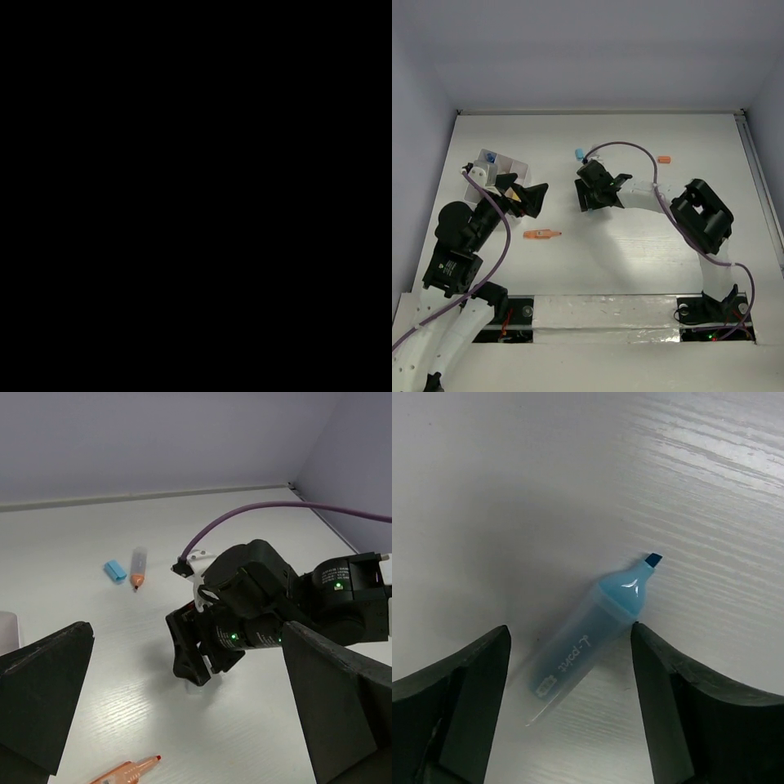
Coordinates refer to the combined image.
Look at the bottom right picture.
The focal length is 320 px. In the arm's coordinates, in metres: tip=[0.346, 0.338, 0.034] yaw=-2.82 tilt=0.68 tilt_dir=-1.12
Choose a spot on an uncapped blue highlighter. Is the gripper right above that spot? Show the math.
Uncapped blue highlighter: at (593, 637)
Where the gripper would land: (570, 630)
Offset right in the picture ~ 0.010 m
Offset up in the picture ~ -0.003 m
Picture right, in the arm's axes = (cos(yaw), sin(yaw)) = (cos(-2.82), sin(-2.82)) = (-0.949, -0.316)
Picture up, in the arm's axes = (-sin(yaw), cos(yaw)) = (0.316, -0.949)
Move = offset right * picture right + offset up * picture up = 0.010 * (-0.949, -0.316) + (-0.003) * (0.316, -0.949) = (-0.010, 0.000) m
Target = tip + move = (0.346, 0.338) + (-0.010, 0.000) = (0.336, 0.338) m
Length of the move = sqrt((-0.010)**2 + 0.000**2) = 0.010 m
Lined up (within 0.02 m)? 0.010 < 0.02, so yes
